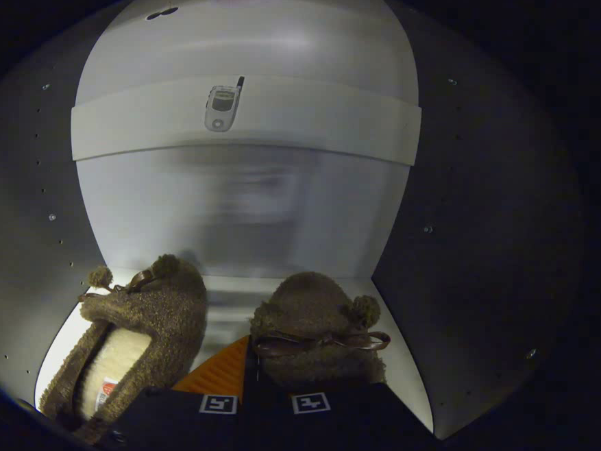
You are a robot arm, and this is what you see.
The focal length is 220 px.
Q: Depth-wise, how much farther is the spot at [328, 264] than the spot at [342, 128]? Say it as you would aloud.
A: Seventy millimetres.
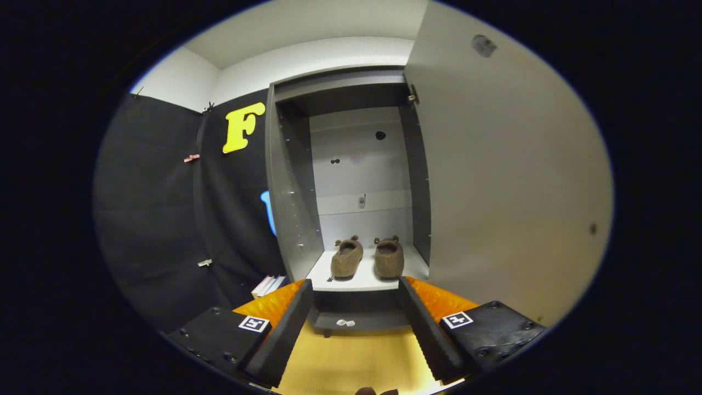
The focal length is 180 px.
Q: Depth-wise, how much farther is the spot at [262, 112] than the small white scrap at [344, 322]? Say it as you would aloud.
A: Three hundred eighty-five millimetres.
